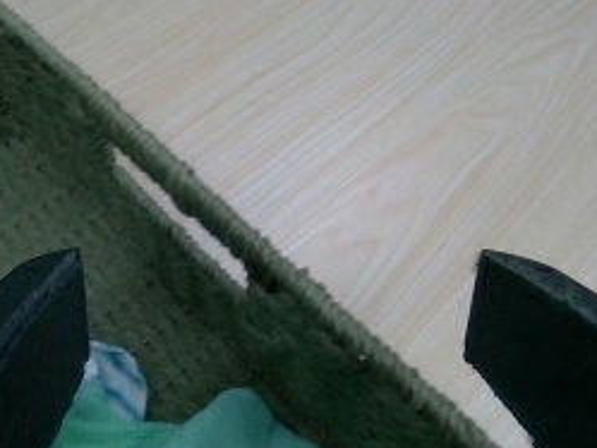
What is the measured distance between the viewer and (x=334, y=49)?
376 millimetres

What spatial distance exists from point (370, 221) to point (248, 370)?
0.367ft

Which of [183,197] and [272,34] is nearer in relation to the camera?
[183,197]

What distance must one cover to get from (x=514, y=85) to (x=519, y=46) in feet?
0.136

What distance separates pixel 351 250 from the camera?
0.948ft

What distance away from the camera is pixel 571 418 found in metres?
0.078

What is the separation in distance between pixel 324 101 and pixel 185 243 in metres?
0.182

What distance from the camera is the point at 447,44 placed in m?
0.391

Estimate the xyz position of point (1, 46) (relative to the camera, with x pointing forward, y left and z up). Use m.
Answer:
(0.210, 0.127, 0.076)

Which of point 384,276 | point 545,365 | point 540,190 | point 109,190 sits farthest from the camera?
point 540,190

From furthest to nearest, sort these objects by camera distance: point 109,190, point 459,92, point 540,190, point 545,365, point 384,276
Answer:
point 459,92, point 540,190, point 384,276, point 109,190, point 545,365

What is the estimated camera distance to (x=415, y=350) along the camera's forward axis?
0.862 feet

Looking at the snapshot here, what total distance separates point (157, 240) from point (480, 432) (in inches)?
5.84

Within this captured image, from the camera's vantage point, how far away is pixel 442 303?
27.9cm

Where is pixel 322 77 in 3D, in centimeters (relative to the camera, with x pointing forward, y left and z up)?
(36.0, -1.5, 9.8)

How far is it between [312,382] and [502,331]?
10.0 cm

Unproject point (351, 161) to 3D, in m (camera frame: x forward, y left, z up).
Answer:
(0.321, -0.030, 0.037)

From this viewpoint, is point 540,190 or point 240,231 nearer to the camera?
point 240,231

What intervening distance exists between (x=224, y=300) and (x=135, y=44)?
0.781ft

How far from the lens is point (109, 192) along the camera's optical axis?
9.30 inches

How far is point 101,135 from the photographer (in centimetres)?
18.0

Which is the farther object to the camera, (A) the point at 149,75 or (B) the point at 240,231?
(A) the point at 149,75

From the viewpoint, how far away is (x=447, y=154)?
333 millimetres
